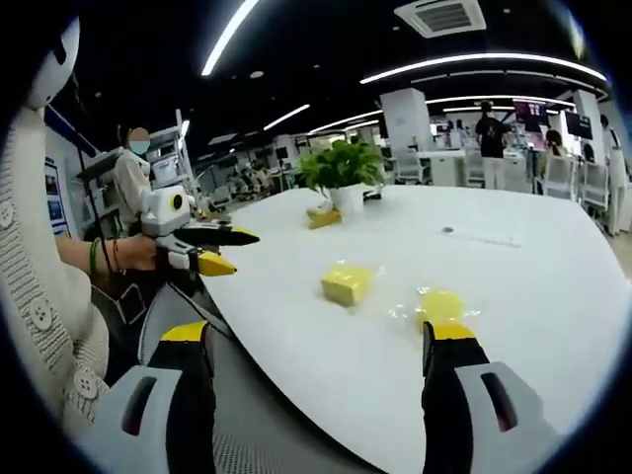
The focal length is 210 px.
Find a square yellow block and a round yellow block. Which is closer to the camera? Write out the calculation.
Square yellow block: at (345, 284), depth ≈ 38.2 cm
Round yellow block: at (440, 307), depth ≈ 26.4 cm
Depths: 26.4 < 38.2
Answer: round yellow block
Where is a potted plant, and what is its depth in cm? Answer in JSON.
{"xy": [344, 170], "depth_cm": 72.1}
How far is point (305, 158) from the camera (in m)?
0.861
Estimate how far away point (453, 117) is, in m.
4.212
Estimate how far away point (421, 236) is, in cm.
56.3
